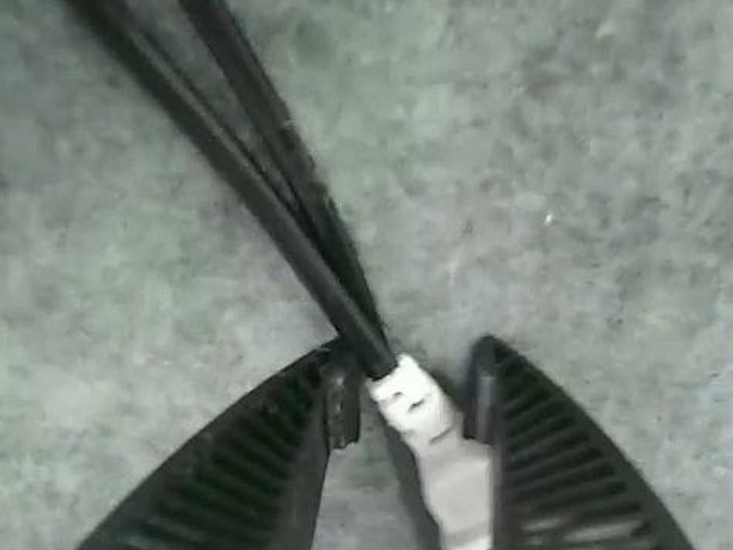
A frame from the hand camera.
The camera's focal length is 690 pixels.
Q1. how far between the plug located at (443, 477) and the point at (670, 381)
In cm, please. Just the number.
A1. 4.4

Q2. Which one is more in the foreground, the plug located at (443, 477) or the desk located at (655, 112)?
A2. desk

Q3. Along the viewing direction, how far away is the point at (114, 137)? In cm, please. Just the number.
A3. 10.3

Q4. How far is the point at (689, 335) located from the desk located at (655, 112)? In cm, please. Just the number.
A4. 4.1

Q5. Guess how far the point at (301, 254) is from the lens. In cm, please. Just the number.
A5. 10.7

